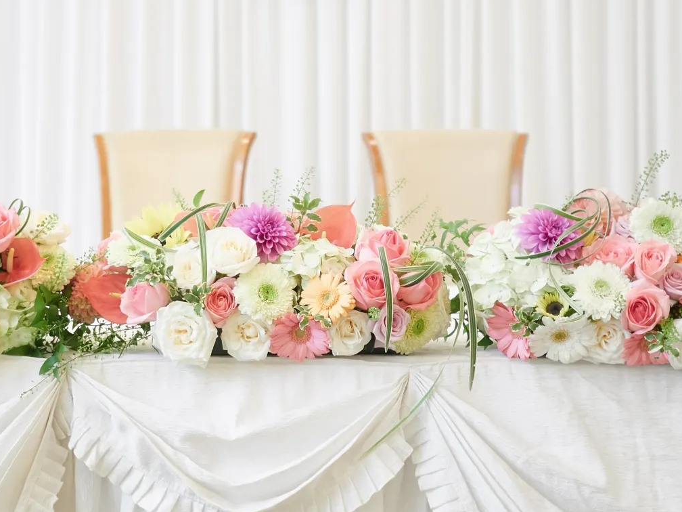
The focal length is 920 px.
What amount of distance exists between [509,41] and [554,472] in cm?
258

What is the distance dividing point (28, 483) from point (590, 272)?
2.58 feet

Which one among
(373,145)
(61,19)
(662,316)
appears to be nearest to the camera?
(662,316)

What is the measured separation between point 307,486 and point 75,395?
333mm

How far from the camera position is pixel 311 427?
1.22 meters

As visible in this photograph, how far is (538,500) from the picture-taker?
48.3 inches

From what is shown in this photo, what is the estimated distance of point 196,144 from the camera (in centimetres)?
266

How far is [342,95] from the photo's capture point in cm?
348

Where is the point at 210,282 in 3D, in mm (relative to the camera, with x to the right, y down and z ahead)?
(-170, 34, 1194)

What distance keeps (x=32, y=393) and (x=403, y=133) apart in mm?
1738

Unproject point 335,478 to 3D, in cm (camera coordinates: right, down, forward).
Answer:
(-1, 29, 123)

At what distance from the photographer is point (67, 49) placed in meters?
3.46

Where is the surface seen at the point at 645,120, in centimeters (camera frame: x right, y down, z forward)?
(115, -51, 354)

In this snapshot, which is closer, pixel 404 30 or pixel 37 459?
pixel 37 459

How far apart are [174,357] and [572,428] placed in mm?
531

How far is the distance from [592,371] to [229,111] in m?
2.46

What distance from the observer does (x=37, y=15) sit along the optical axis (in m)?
3.46

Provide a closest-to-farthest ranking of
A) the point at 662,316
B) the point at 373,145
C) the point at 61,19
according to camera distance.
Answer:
the point at 662,316 → the point at 373,145 → the point at 61,19

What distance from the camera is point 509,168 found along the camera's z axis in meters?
2.74

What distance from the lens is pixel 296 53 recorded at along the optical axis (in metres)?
3.46

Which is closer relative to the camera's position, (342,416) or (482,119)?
(342,416)

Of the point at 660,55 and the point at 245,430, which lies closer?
the point at 245,430

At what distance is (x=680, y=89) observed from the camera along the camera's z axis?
351 cm
